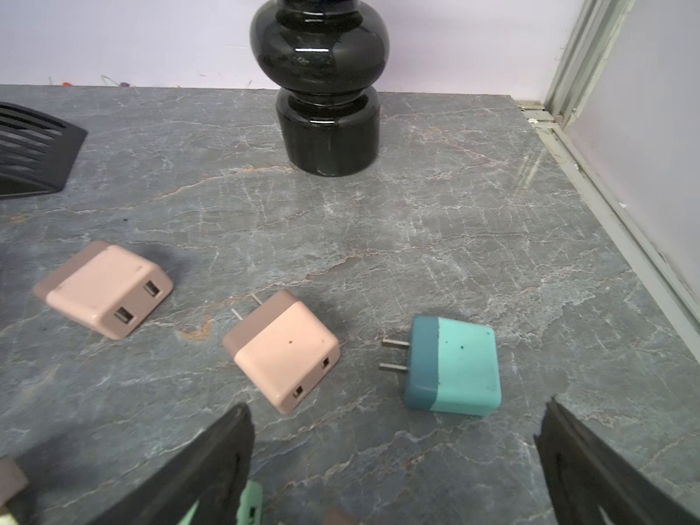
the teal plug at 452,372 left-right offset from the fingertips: right 3.0 cm
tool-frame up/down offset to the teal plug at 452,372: down 2.8 cm
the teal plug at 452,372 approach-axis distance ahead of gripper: 4.7 cm
